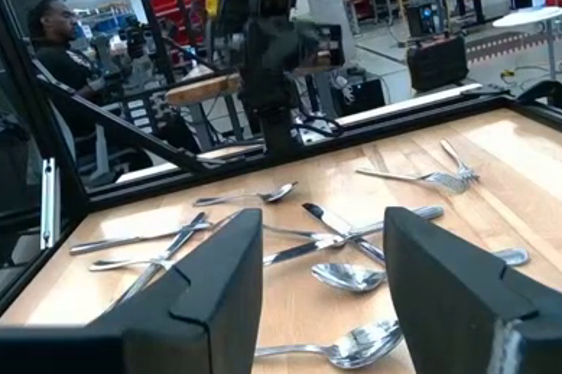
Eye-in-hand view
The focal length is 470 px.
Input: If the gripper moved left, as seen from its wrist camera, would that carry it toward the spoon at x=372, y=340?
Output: no
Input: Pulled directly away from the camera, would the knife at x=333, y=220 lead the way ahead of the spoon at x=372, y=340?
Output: yes
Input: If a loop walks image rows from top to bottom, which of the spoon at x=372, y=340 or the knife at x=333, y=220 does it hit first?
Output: the knife
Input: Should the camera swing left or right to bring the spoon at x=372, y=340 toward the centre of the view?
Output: right
